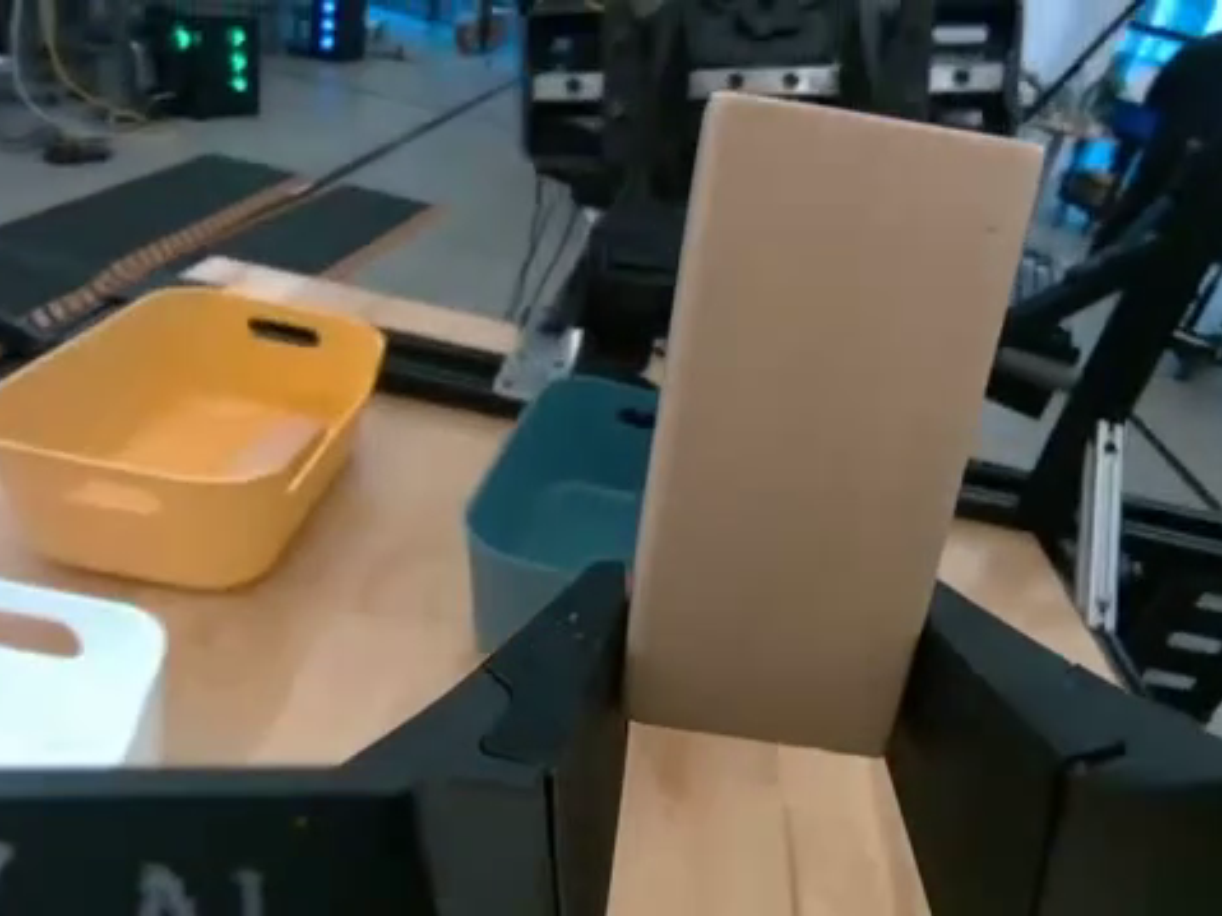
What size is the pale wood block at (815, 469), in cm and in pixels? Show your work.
Real span: about 6.3 cm
Edges: (769, 738), (876, 119)
Span in pixels = sqrt((876 - 769)^2 + (738 - 119)^2) = 628 px
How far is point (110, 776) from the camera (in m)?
0.036
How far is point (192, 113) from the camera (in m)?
4.074
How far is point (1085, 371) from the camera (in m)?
0.600
